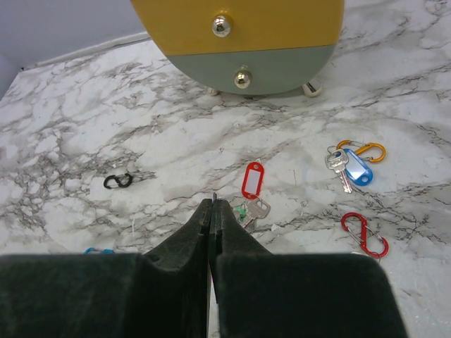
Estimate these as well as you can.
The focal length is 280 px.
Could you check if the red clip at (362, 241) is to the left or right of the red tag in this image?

right

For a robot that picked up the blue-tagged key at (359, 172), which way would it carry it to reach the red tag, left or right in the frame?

left

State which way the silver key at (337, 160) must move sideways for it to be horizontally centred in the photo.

left

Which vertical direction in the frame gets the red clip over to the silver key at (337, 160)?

up

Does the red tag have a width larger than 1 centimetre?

Yes.

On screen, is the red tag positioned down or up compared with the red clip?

up

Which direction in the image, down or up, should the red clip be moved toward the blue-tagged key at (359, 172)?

up

